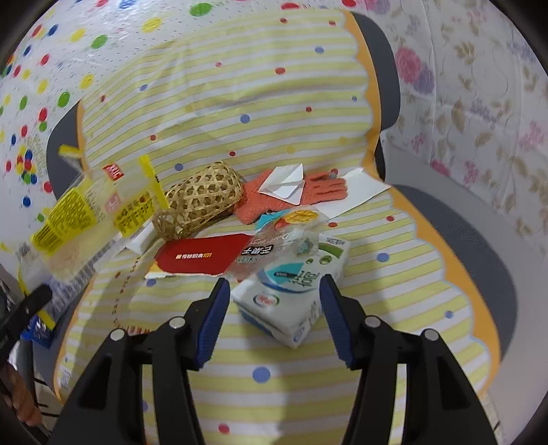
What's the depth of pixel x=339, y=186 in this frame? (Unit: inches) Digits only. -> 13.2
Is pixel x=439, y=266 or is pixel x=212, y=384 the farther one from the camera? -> pixel x=439, y=266
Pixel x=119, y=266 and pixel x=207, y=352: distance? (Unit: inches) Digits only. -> 13.7
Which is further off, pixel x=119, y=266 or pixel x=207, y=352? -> pixel x=119, y=266
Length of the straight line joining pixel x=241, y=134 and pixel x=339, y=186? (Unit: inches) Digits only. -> 7.1
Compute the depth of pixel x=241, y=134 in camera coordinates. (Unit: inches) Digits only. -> 12.0
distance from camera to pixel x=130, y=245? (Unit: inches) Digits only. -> 12.0
